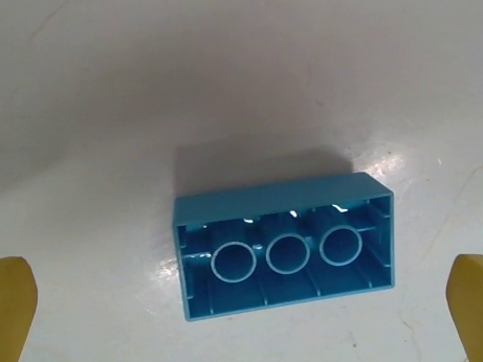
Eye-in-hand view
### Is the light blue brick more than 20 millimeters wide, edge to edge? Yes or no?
Yes.

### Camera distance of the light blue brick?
123 millimeters.

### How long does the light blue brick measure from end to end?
62 millimeters.

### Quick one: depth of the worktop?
126 millimeters.

